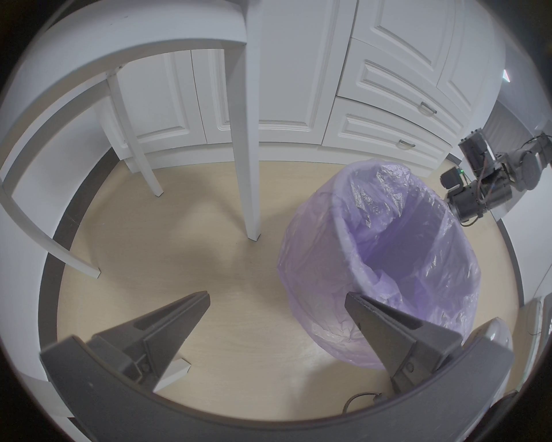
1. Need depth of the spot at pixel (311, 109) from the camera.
383 millimetres
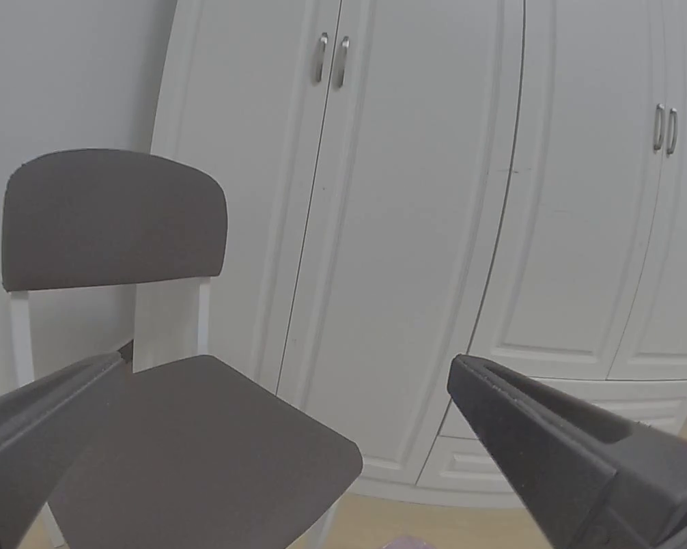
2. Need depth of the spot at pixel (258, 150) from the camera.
696 millimetres
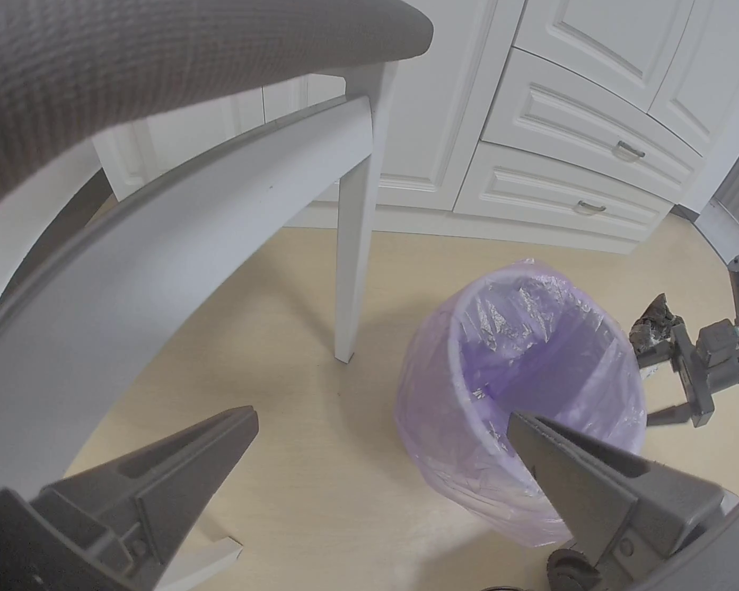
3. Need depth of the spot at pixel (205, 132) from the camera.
414 millimetres
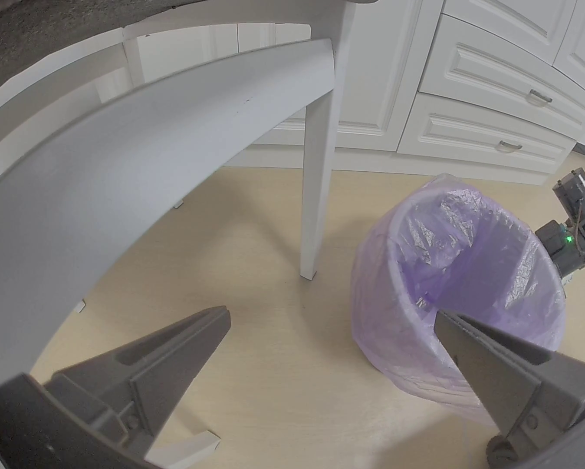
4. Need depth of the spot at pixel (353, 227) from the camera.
507 millimetres
